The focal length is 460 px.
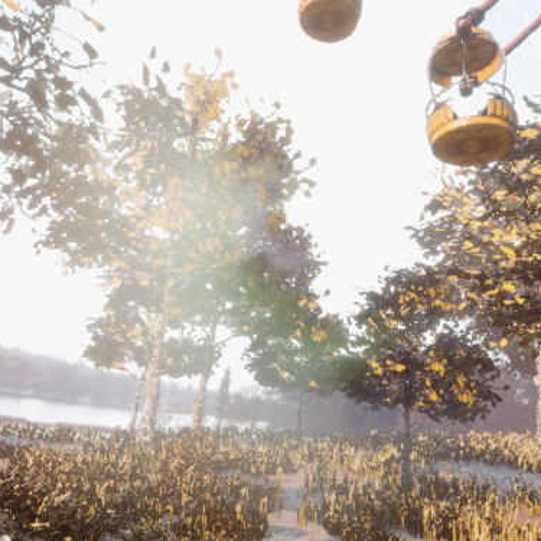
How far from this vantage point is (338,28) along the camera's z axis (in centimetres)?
1196

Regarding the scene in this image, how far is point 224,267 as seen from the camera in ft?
123

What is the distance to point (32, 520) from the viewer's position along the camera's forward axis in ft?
50.3

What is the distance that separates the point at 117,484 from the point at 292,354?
15.5 m

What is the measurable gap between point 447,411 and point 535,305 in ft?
31.1

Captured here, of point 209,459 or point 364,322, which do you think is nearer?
point 364,322

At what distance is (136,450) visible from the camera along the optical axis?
31.9 meters

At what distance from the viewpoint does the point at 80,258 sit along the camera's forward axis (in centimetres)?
3305

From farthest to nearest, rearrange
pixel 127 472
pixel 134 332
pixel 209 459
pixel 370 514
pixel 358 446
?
pixel 358 446 → pixel 134 332 → pixel 209 459 → pixel 127 472 → pixel 370 514

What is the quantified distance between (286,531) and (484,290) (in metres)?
12.5

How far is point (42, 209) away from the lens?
3404 cm

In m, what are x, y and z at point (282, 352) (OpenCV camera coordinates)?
(0.91, 6.00, 36.65)

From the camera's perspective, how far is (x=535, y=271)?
55.0 feet

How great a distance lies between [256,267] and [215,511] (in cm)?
2217

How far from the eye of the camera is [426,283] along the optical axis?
25229 mm

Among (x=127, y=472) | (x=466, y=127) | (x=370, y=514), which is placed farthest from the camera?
(x=127, y=472)

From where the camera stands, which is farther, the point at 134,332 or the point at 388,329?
the point at 134,332

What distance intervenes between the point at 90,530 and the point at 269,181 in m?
31.5

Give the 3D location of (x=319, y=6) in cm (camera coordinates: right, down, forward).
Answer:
(130, -700, 1132)

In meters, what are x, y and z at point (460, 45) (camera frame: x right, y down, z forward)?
(4.24, -5.03, 9.62)

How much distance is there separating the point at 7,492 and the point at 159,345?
21.1m

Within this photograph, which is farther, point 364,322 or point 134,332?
point 134,332

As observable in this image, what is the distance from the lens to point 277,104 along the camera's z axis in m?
35.4
